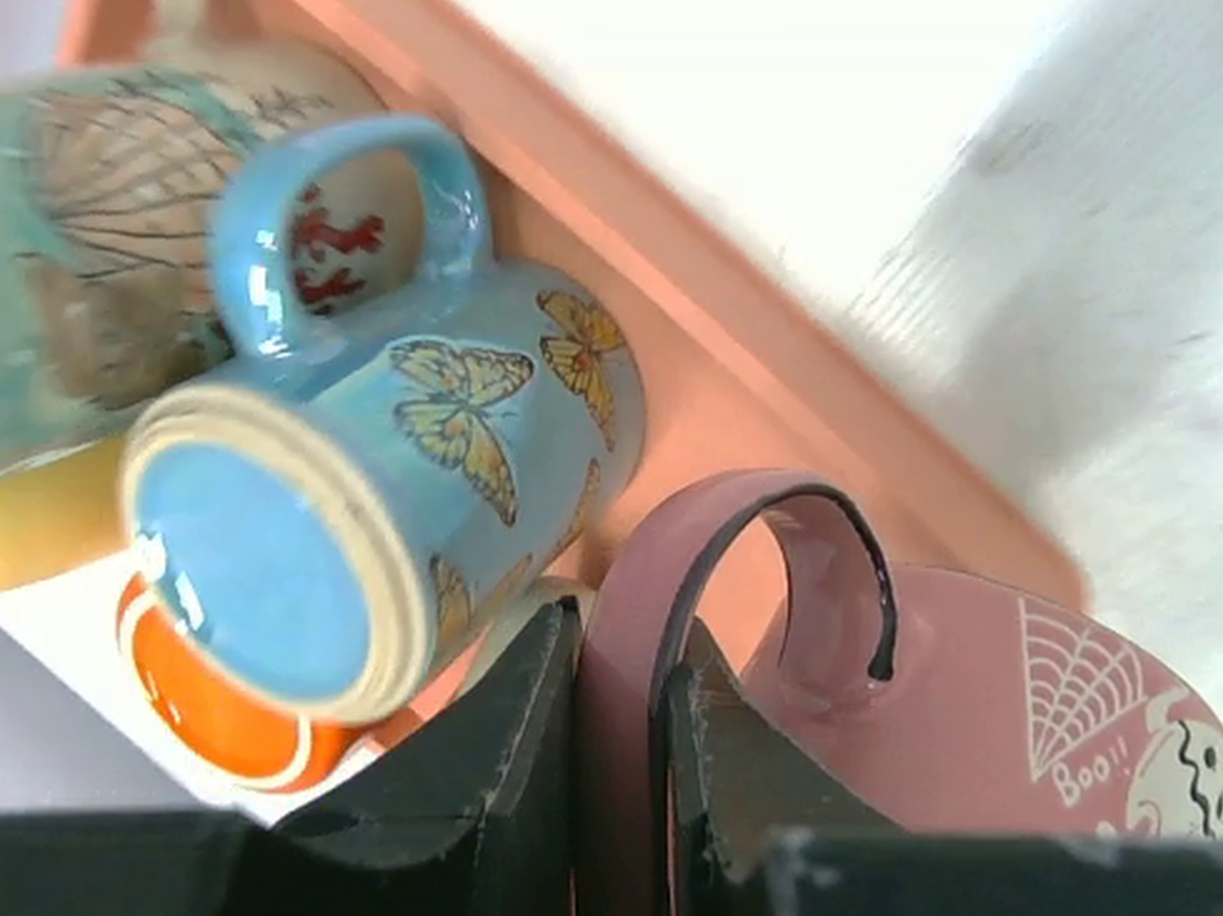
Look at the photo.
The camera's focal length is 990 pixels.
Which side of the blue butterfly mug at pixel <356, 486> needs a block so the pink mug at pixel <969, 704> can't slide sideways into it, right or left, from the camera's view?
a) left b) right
b
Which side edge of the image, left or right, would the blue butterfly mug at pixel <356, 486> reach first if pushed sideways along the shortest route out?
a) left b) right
a
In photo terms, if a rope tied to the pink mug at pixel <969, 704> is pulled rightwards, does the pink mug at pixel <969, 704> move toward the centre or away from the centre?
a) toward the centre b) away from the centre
b
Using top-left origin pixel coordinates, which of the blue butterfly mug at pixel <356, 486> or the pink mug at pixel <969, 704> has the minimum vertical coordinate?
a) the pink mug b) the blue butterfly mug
b
